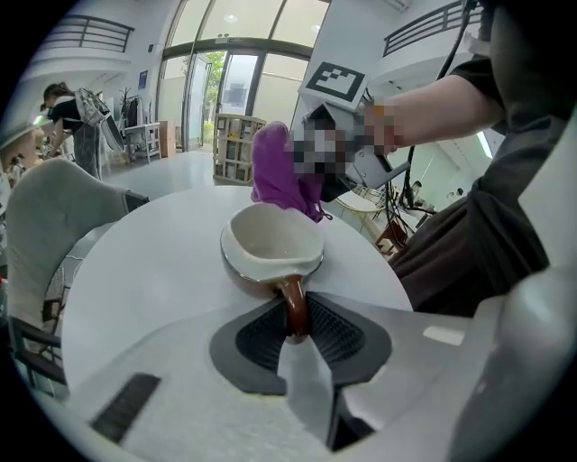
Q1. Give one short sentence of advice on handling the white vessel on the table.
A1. Grip it firmly but gently and keep it level so that it doesn't tip or get knocked.

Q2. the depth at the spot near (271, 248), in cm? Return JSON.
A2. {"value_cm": 15.3}

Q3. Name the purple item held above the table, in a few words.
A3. a purple cloth

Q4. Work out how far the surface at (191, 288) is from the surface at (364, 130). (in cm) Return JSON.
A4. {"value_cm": 24.0}

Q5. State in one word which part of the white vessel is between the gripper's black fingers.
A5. Handle

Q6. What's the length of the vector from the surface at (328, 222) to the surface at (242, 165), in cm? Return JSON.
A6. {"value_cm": 182.0}

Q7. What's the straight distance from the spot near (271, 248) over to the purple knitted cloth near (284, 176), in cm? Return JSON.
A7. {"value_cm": 8.5}

